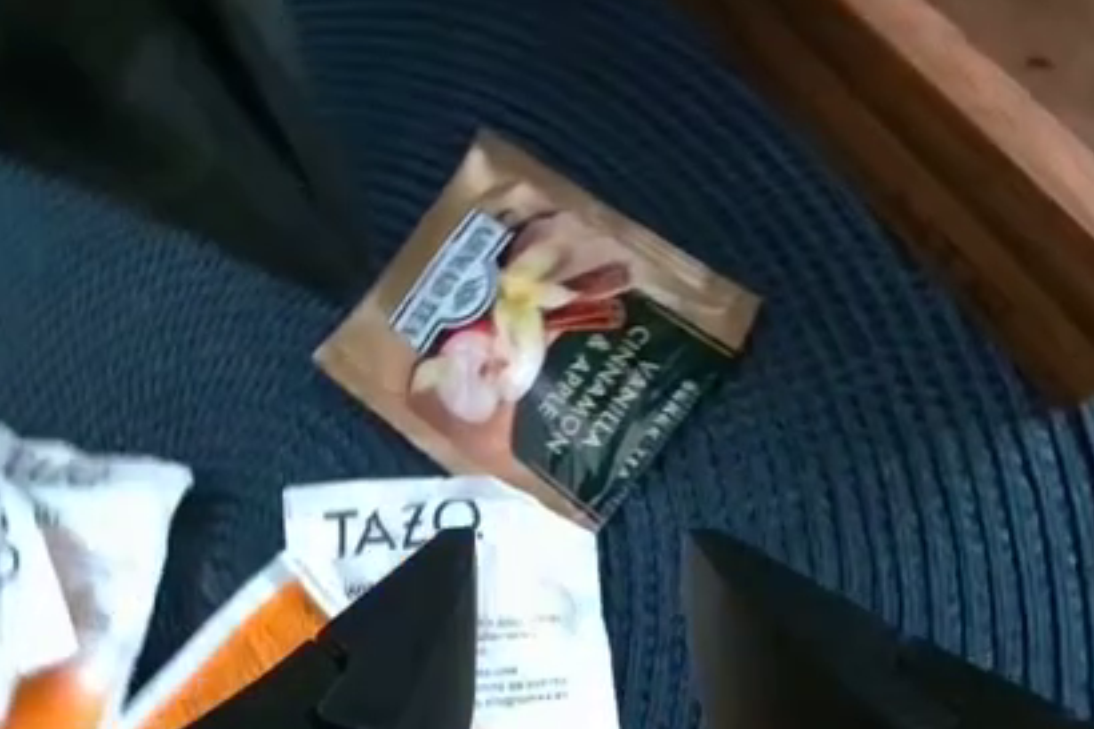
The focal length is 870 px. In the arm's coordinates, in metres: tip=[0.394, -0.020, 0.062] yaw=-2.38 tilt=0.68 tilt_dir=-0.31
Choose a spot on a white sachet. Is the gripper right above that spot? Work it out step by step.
White sachet: at (545, 620)
Spot straight below the gripper: (691, 579)
Gap right in the picture: about -0.027 m
Gap up in the picture: about -0.008 m
Picture right, in the arm's axes = (cos(yaw), sin(yaw)) = (cos(-2.38), sin(-2.38)) = (-0.724, -0.690)
Picture up, in the arm's axes = (-sin(yaw), cos(yaw)) = (0.690, -0.724)
Move = gap right * picture right + gap up * picture up = -0.027 * (-0.724, -0.690) + (-0.008) * (0.690, -0.724) = (0.014, 0.024) m
Goal = tip + move = (0.394, -0.020) + (0.014, 0.024) = (0.408, 0.004) m
Distance to move = sqrt(0.014^2 + 0.024^2) = 0.028 m
Lined up (within 0.02 m)? 0.028 >= 0.02, so no
